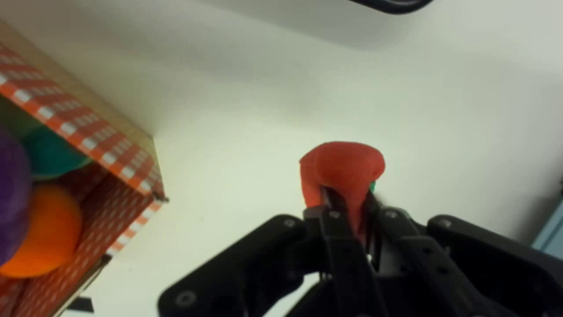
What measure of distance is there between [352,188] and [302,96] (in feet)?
0.39

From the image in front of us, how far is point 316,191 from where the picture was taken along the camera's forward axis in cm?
15.9

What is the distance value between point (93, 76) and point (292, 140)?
0.15 metres

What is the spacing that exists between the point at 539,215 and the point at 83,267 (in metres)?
0.39

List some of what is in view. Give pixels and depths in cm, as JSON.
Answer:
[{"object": "orange ball", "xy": [48, 234], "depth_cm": 18.4}]

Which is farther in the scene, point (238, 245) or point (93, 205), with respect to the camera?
point (93, 205)

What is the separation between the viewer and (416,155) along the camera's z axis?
278 mm

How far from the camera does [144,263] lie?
29.3 centimetres

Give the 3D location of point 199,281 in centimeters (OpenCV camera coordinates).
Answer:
(-2.3, 3.4, 9.1)

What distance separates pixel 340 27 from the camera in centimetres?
23.2

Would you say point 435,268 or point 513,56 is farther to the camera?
point 513,56

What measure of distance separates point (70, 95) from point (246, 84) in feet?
0.37

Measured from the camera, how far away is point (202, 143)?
0.838ft

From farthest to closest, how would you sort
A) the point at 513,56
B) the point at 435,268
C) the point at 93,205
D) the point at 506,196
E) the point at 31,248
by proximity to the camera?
1. the point at 506,196
2. the point at 513,56
3. the point at 93,205
4. the point at 31,248
5. the point at 435,268

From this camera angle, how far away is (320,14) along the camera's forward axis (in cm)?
22.7

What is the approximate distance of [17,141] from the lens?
153mm

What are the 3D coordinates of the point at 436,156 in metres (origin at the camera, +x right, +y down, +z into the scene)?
(0.134, -0.003, 0.281)

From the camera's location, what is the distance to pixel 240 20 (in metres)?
0.22
